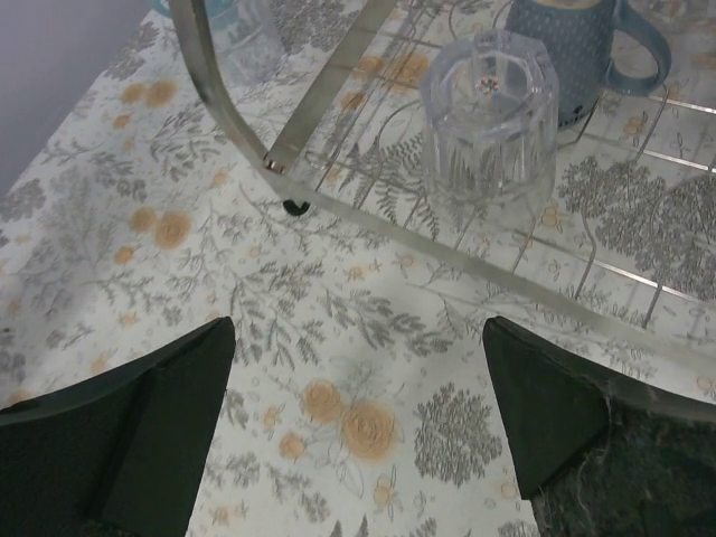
To get the grey-blue cup located at x=575, y=28 onto the floral cloth located at x=142, y=232, is the required image direction down or up?
Down
With the wrist camera held in place, toward which side should the grey-blue cup located at x=575, y=28 be moved to centre it horizontally in the image?
Left
Should the gripper move right or left so that it ends up farther from the floral cloth located at x=142, y=232?
Right
